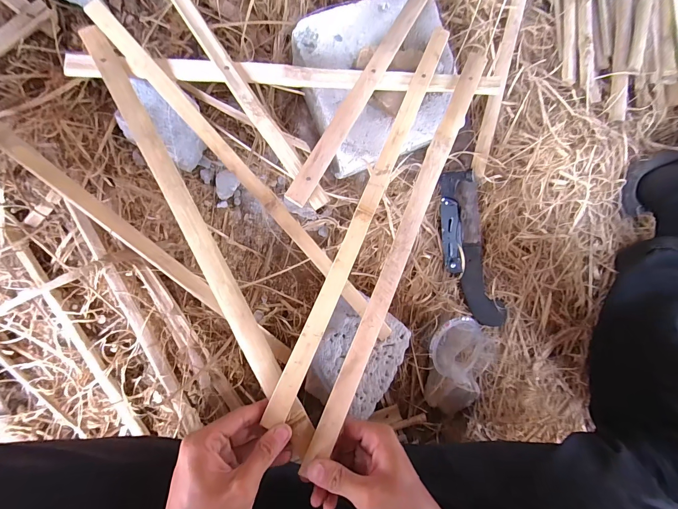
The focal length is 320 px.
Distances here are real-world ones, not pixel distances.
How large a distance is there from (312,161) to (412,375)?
1.244 ft

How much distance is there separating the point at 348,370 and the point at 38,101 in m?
0.47

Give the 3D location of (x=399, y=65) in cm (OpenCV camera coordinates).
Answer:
(7.6, -23.6, 40.0)

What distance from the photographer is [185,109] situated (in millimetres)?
354

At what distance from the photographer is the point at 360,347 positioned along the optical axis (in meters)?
0.33

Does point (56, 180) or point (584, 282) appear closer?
point (56, 180)

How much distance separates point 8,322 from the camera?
1.293ft

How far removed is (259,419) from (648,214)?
0.69 metres

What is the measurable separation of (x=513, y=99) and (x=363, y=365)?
0.50m

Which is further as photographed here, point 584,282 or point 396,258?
point 584,282

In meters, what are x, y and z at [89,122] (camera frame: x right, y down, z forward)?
(-0.310, -0.164, 0.398)

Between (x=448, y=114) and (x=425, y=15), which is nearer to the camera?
(x=448, y=114)

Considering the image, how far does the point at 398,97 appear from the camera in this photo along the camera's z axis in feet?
1.31

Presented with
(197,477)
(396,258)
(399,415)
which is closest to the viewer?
(197,477)

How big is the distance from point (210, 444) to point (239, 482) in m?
0.04

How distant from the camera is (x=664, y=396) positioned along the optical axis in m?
0.44

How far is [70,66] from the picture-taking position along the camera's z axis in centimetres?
34.6

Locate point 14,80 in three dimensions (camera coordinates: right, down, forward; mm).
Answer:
(-404, -216, 397)

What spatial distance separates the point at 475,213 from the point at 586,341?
27.4 centimetres

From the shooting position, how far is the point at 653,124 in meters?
0.52

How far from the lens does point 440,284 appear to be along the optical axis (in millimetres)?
538

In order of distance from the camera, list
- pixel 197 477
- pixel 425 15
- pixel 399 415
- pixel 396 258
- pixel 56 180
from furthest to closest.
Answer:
1. pixel 399 415
2. pixel 425 15
3. pixel 56 180
4. pixel 396 258
5. pixel 197 477

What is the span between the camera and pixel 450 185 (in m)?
0.52
